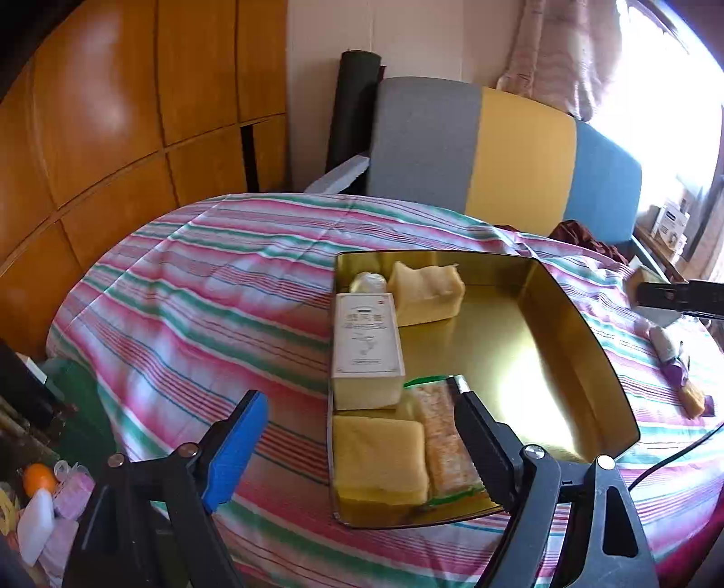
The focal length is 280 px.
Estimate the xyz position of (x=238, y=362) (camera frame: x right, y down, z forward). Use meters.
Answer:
(-0.125, 0.047, 0.265)

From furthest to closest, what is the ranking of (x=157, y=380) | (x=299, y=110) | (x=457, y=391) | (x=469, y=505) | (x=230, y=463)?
(x=299, y=110) > (x=157, y=380) > (x=457, y=391) > (x=469, y=505) > (x=230, y=463)

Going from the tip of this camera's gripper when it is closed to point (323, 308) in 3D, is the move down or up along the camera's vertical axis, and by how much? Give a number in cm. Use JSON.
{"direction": "up", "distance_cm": 4.4}

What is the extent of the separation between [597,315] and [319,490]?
0.454 m

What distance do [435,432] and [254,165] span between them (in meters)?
1.171

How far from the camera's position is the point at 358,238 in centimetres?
43.9

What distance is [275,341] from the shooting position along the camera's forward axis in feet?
0.945

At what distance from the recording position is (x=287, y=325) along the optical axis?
305 mm

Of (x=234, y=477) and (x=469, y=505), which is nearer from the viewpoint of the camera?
(x=234, y=477)

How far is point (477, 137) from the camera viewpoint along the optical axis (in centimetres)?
75.3

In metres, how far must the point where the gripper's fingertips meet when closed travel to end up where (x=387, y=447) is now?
0.069

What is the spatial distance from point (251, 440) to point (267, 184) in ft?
4.125

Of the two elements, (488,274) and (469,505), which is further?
(488,274)

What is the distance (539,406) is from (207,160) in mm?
1086

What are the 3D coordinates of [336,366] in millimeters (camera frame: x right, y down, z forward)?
(-17, 36, 201)

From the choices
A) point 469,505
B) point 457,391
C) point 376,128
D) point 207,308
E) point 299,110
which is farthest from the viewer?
point 299,110

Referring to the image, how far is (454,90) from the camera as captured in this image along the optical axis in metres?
0.699

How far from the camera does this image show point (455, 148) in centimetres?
79.9

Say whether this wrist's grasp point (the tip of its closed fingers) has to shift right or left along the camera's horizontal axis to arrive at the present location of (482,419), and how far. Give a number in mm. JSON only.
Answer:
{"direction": "right", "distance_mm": 44}

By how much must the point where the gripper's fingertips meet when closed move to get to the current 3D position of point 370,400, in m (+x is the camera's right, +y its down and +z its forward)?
(0.009, 0.032, 0.084)

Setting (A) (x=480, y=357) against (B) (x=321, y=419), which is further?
(A) (x=480, y=357)

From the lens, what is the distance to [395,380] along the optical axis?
19.7 cm

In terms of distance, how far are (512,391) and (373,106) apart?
1.086 metres

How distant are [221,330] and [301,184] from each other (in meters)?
1.278

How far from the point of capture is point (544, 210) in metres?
0.797

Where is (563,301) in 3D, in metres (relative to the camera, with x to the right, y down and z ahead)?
(0.250, -0.019, 0.275)

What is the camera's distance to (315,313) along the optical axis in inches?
12.62
